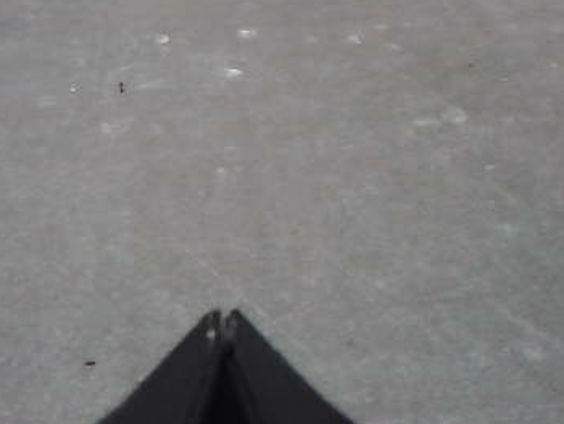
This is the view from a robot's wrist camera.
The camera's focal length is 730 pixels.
How far is the surface at <170, 237> to the surface at <97, 145> (cm)? Just the number.
10.1
between the surface at <261, 284> and the surface at <342, 55> which is further from camera
surface at <342, 55>
For the surface at <310, 74> and the surface at <421, 139>, whose distance to the camera is larger?
surface at <310, 74>
how far away is the surface at <261, 284> from the surface at <310, 74>
Report lengths in cm. Just the number.
21.3
The surface at <168, 416> closer than 5 cm to the lens?
No.
